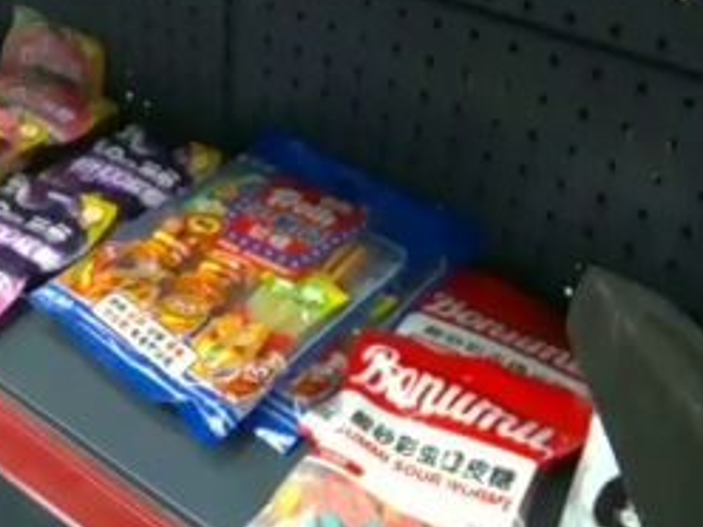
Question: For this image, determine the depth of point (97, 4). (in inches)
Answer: It's about 29.5 inches away.

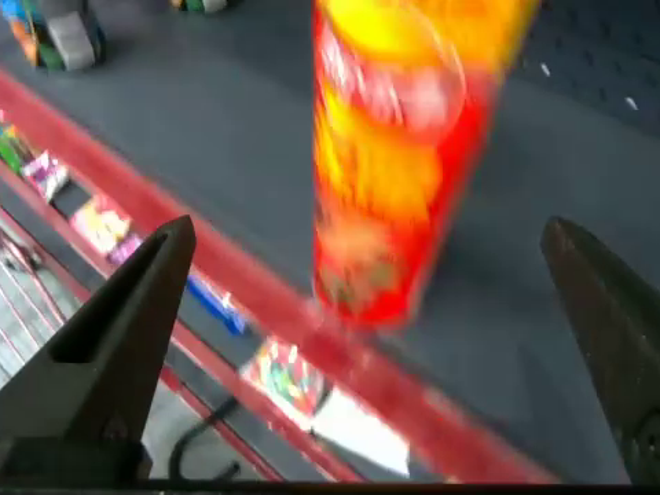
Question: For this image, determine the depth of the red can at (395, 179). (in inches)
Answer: It's about 6.2 inches away.

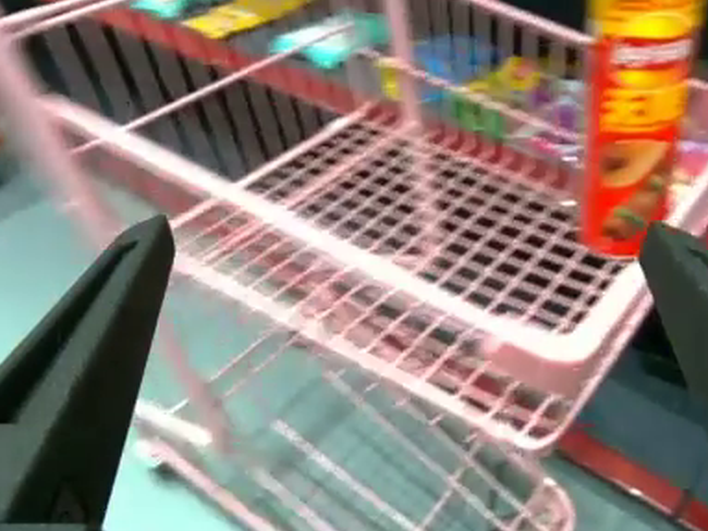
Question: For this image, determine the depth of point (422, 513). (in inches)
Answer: It's about 35.7 inches away.

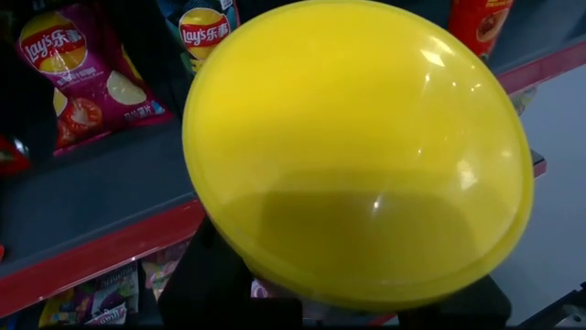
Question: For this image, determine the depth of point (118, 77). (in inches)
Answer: It's about 15.9 inches away.

